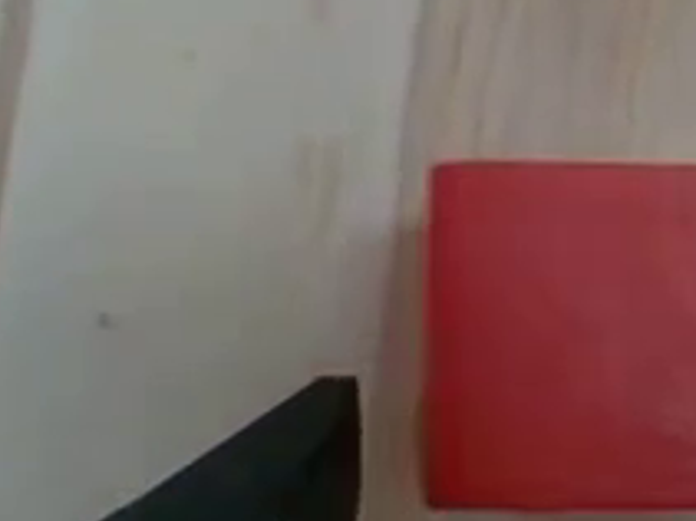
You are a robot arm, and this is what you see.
Point to a red cube, then give the depth in m. -> (592,334), 0.092 metres
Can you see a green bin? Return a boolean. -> false
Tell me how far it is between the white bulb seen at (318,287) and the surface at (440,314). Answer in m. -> white bulb not visible
